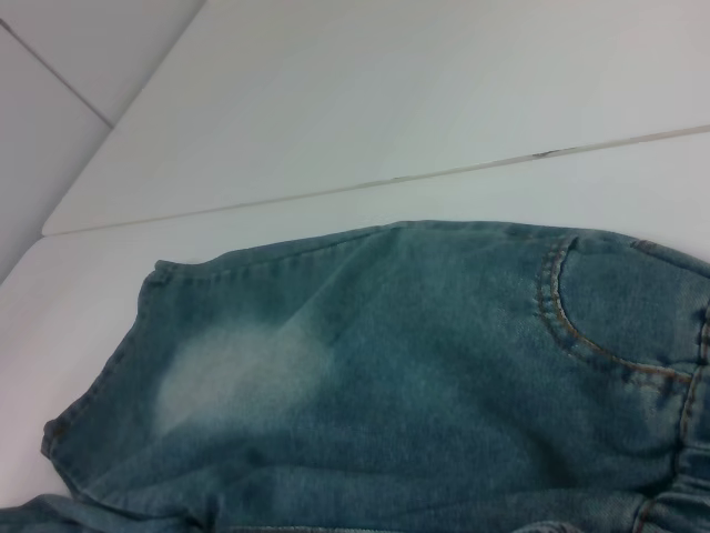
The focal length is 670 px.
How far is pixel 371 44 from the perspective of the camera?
25.35 inches

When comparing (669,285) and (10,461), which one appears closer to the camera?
(669,285)

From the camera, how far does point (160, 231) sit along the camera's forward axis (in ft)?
2.192

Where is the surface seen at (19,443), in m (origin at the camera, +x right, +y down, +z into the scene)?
(-0.288, 0.147, 0.570)

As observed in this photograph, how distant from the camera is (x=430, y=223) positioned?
0.403 meters

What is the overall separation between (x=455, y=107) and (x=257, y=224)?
0.188 m

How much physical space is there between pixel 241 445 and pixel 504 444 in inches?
6.43

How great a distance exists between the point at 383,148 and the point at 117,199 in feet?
1.336

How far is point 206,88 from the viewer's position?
843 millimetres

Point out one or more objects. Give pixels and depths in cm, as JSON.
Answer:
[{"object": "stitched pocket", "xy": [621, 322], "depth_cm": 29.2}]

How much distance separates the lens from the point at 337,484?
335 millimetres

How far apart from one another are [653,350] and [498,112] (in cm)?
22.7

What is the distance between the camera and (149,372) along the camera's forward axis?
1.680 feet

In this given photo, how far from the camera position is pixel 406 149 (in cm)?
49.9

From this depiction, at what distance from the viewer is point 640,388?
10.98 inches

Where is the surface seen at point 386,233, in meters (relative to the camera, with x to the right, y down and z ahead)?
(0.015, -0.021, 0.413)

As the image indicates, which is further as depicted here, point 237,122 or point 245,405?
point 237,122

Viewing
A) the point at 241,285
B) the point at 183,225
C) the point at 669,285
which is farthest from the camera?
the point at 183,225
